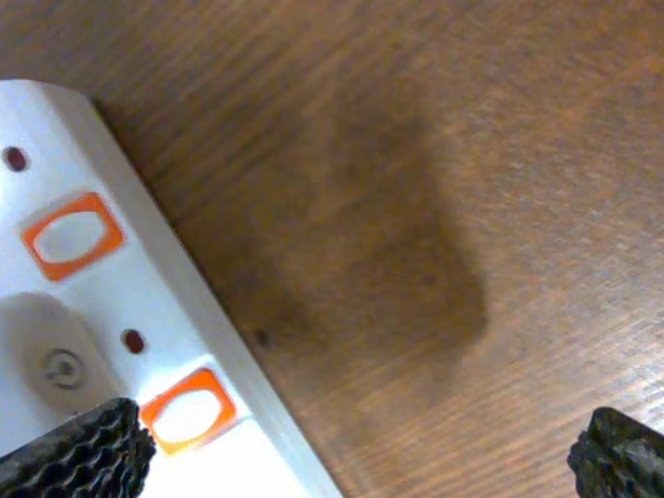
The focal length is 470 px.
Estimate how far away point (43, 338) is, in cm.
10.1
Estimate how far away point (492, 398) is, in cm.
13.2
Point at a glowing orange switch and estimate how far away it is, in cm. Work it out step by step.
Position in the image: (191, 412)
Edge pixels: (172, 388), (207, 441)
Size in the image = sqrt((207 - 172)**2 + (441 - 388)**2) = 64 px
Actual size ~ 1.6 cm
Depth = focal length * actual size / size in the image = 470 * 1.6 / 64 = 11.8 cm
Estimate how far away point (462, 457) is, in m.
0.135
